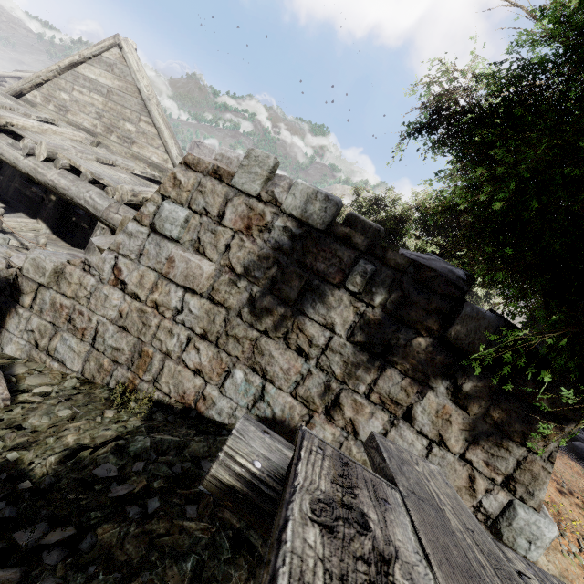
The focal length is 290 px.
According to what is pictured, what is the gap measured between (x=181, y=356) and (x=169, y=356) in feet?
0.51

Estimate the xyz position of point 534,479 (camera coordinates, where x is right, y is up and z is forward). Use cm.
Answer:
(215, -166, 259)

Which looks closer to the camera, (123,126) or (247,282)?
(247,282)

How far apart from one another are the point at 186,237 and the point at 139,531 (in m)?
2.63

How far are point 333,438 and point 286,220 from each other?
231 centimetres

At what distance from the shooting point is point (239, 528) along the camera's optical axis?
2.38 m

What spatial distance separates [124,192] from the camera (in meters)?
6.16

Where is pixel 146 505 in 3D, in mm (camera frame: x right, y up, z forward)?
(-1104, -1623, 2215)

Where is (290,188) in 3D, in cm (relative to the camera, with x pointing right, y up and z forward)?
(-1, 107, 303)

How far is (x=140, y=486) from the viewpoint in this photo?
2316 millimetres

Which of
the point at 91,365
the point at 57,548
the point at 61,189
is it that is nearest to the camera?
the point at 57,548

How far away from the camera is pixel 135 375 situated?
3516mm

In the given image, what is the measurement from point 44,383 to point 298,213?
3.55 metres

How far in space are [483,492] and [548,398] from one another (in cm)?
107

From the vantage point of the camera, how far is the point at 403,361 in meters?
2.82

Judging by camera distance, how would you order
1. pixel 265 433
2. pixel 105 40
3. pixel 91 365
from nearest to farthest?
pixel 265 433
pixel 91 365
pixel 105 40

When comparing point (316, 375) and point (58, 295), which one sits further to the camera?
point (58, 295)

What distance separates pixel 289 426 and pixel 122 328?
90.4 inches

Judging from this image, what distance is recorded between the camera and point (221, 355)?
3262mm

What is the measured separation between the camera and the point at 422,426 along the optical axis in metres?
2.81

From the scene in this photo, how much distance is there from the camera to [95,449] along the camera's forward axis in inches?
99.5

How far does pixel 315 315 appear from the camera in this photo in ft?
9.91

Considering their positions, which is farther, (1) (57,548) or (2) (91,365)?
(2) (91,365)
